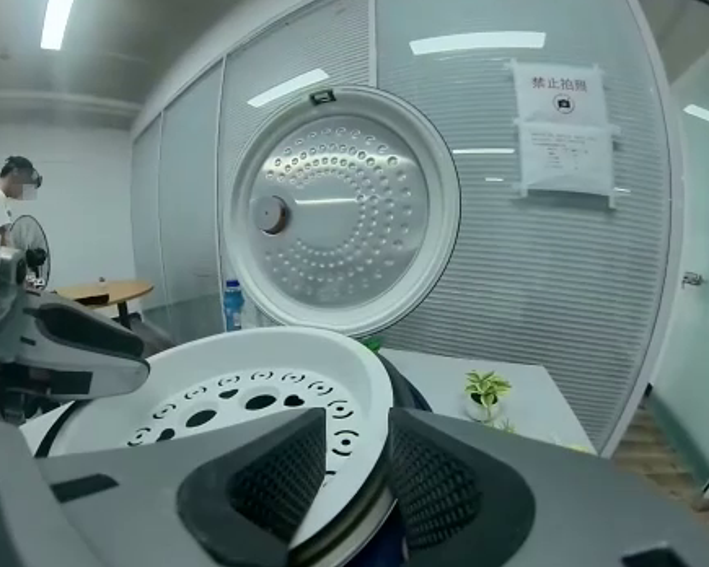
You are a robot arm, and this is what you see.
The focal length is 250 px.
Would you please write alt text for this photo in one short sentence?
An open round cooker with a white perforated tray stands on a table in front of a frosted glass partition.
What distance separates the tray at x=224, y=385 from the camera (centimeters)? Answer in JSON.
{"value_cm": 19.1}
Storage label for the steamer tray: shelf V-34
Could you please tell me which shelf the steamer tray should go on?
The steamer tray should go on shelf V-34.
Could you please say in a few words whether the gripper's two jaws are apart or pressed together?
Apart, with a gap between them
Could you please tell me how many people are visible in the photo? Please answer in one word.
One
